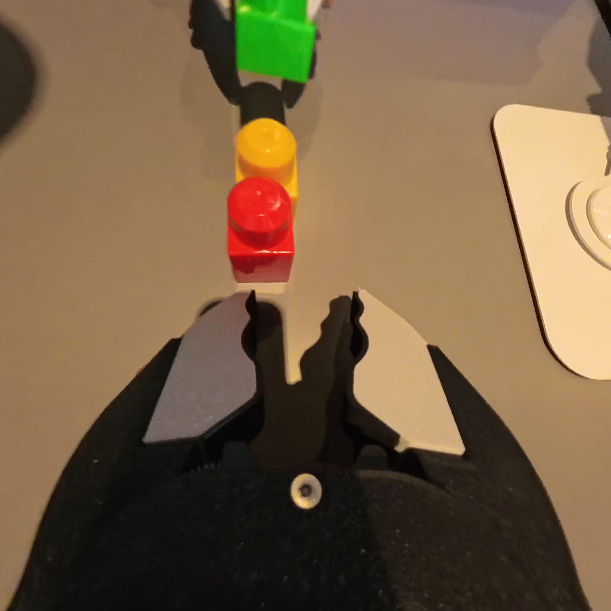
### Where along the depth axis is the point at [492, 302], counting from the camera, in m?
Approximately 0.177 m.

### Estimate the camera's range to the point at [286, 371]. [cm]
About 14.7 cm.

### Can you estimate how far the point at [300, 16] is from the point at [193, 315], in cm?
About 14.5 cm apart.

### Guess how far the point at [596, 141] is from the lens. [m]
Around 0.230 m.

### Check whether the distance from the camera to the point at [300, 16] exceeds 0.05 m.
yep

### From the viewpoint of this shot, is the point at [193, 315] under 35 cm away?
yep

